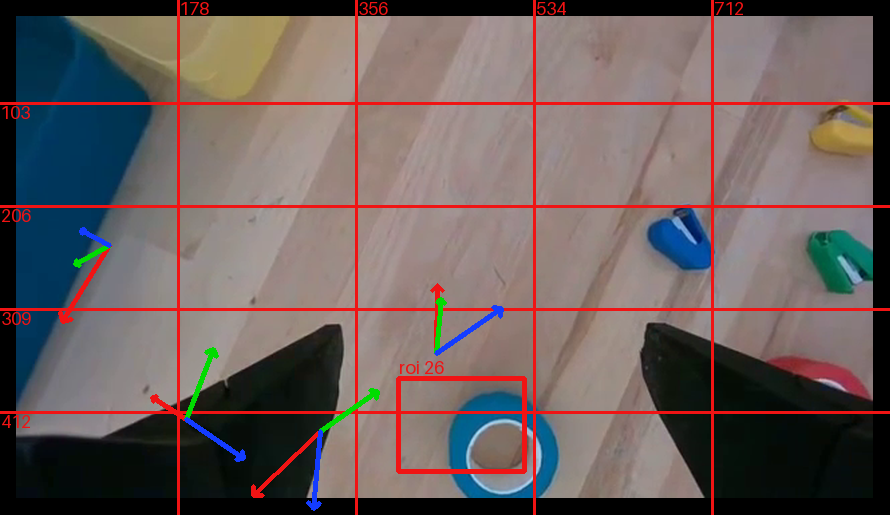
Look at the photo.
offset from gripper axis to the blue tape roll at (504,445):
Right: 0.9in, then down: 5.5in
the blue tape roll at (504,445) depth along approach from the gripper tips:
4.5in
